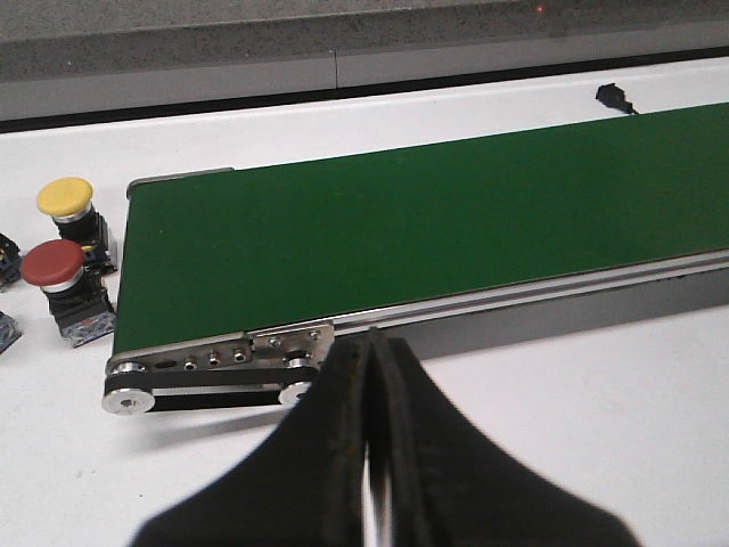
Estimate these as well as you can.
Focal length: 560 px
Verify: width of the yellow button seen at (x=64, y=196) > 0.06m?
A. No
B. Yes
A.
Could you tell me how far apart the red button seen at (x=54, y=261) and the yellow button seen at (x=64, y=196) really are?
A. 0.065m
B. 0.017m
C. 0.033m
A.
Give me the depth of the green conveyor belt.
A. 0.189m
B. 0.378m
C. 0.754m
D. 0.095m
B.
